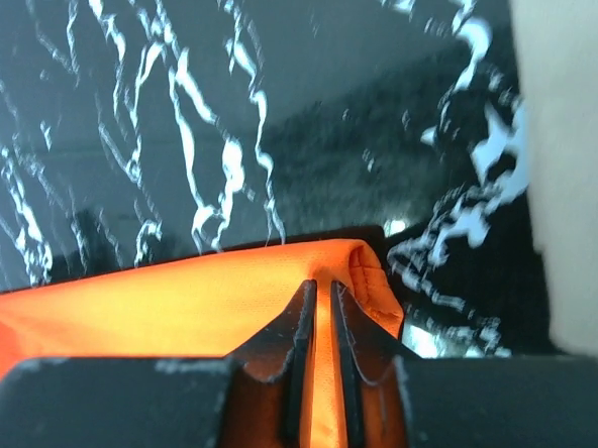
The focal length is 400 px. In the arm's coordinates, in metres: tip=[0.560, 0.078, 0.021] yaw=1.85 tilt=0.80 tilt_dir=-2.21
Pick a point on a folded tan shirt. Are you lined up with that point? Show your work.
Folded tan shirt: pixel (586, 175)
Going straight down, the gripper lands at: (322, 289)
Gap right in the image ≈ 0.079 m
Gap up in the image ≈ 0.046 m
Image right, in the arm's axes = (cos(yaw), sin(yaw)) = (cos(1.85), sin(1.85)) = (-0.276, 0.961)
Image up, in the arm's axes = (-sin(yaw), cos(yaw)) = (-0.961, -0.276)
Move = gap right * image right + gap up * image up = 0.079 * (-0.276, 0.961) + 0.046 * (-0.961, -0.276) = (-0.066, 0.063) m
New position = tip + move = (0.560, 0.078) + (-0.066, 0.063) = (0.494, 0.141) m
Distance to move = sqrt((-0.066)^2 + 0.063^2) = 0.091 m
Lined up (within 0.02 m)? 0.091 >= 0.02, so no
